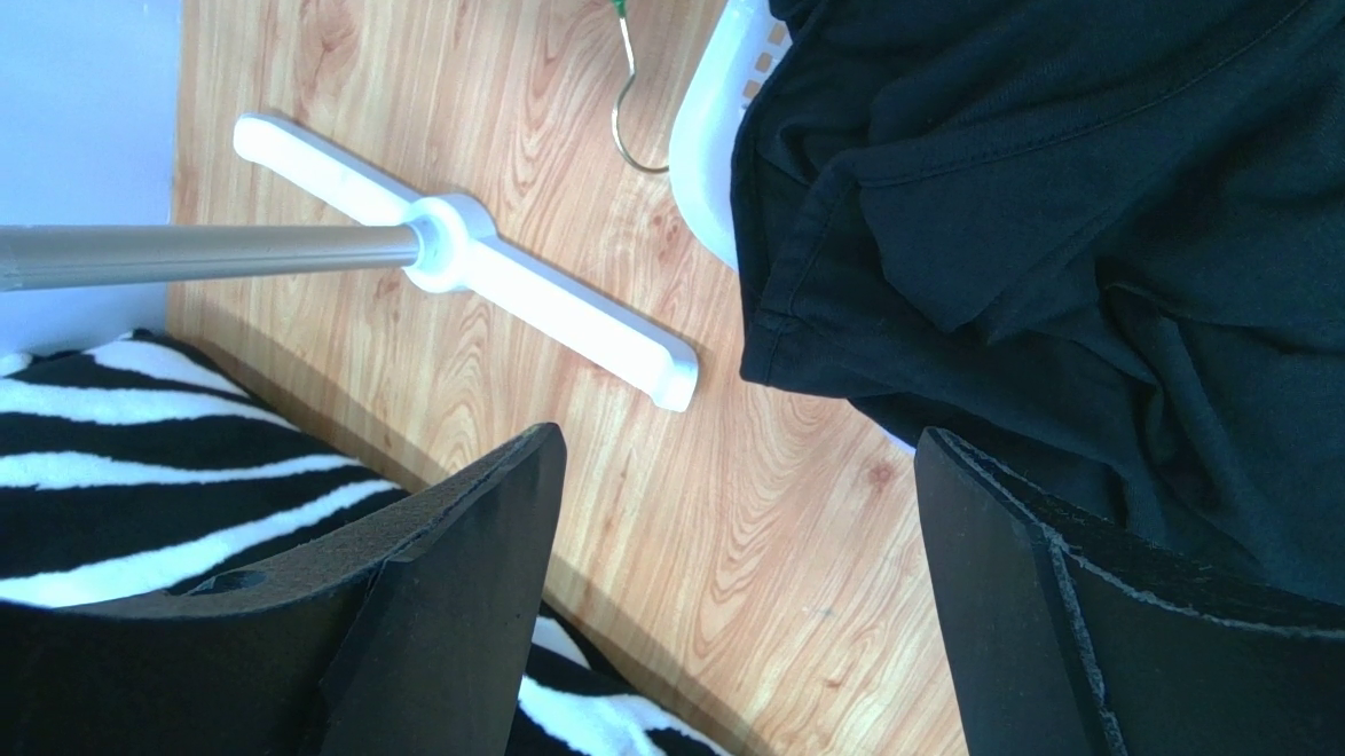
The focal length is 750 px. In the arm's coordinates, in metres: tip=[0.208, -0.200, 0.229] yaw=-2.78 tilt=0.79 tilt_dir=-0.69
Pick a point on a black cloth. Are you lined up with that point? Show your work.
Black cloth: at (1102, 144)
Where the gripper would land if it went straight down: (873, 360)
Gap right in the image ≈ 0.058 m
Gap up in the image ≈ 0.064 m
Image right, in the arm's axes = (cos(yaw), sin(yaw)) = (cos(-2.78), sin(-2.78)) = (-0.935, -0.354)
Image up, in the arm's axes = (-sin(yaw), cos(yaw)) = (0.354, -0.935)
Move = gap right * image right + gap up * image up = 0.058 * (-0.935, -0.354) + 0.064 * (0.354, -0.935) = (-0.032, -0.080) m
Target = tip + move = (0.208, -0.200) + (-0.032, -0.080) = (0.176, -0.280) m
Length of the move = sqrt((-0.032)^2 + (-0.080)^2) = 0.086 m
Lined up (within 0.02 m)? 0.086 >= 0.02, so no
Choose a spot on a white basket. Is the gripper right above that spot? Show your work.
White basket: at (746, 49)
Where the gripper would land if it went straight down: (873, 360)
Gap right in the image ≈ -0.056 m
Gap up in the image ≈ 0.098 m
Image right, in the arm's axes = (cos(yaw), sin(yaw)) = (cos(-2.78), sin(-2.78)) = (-0.935, -0.354)
Image up, in the arm's axes = (-sin(yaw), cos(yaw)) = (0.354, -0.935)
Move = gap right * image right + gap up * image up = -0.056 * (-0.935, -0.354) + 0.098 * (0.354, -0.935) = (0.087, -0.072) m
Target = tip + move = (0.208, -0.200) + (0.087, -0.072) = (0.295, -0.272) m
Length of the move = sqrt(0.087^2 + (-0.072)^2) = 0.113 m
Lined up (within 0.02 m)? 0.113 >= 0.02, so no
